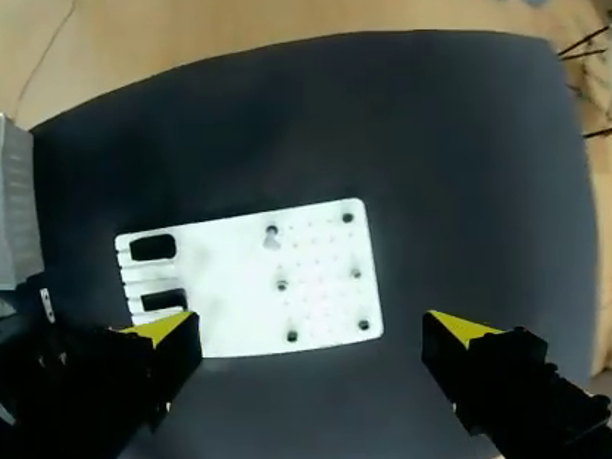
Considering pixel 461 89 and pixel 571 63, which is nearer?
pixel 461 89

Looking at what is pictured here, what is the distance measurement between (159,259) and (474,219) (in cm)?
36.1

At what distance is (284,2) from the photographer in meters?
1.055

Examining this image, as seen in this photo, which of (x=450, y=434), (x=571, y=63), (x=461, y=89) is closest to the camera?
(x=461, y=89)

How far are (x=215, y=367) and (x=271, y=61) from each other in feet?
1.225

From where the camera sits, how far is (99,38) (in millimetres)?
1067

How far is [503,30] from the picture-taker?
104.8cm

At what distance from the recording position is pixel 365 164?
330 mm

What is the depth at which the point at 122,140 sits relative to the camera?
1.093ft

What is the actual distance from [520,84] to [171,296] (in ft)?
1.707

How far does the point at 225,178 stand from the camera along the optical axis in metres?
0.334

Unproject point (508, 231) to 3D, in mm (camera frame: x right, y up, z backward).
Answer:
(251, -7, -329)

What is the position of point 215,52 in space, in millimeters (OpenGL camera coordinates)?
(-377, 707, -1074)

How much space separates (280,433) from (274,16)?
1.350 meters

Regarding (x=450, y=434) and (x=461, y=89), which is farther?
(x=450, y=434)

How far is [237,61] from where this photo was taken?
327mm

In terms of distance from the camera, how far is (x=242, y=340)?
336 mm

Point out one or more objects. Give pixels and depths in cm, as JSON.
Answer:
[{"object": "white board", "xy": [250, 283], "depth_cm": 33.2}]
